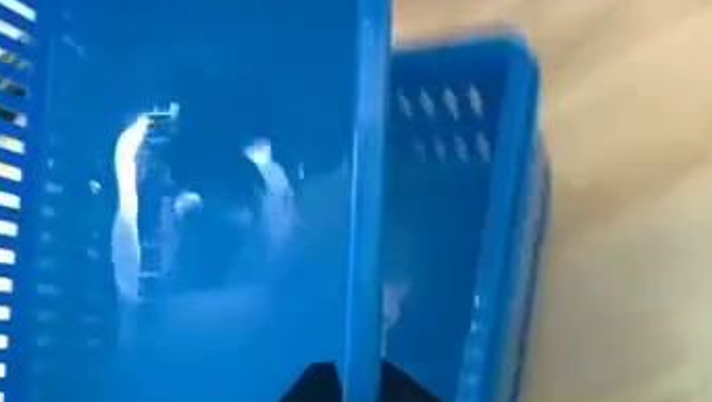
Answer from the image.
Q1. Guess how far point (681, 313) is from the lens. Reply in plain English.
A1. The z-distance from the camera to point (681, 313) is 195 mm.

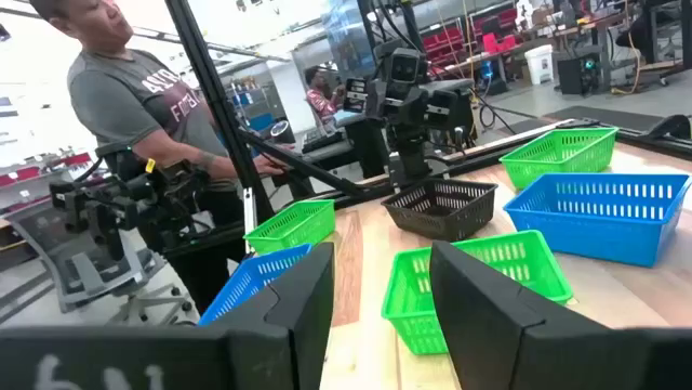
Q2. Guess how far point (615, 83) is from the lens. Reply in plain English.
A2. The z-distance from the camera to point (615, 83) is 3315 mm.

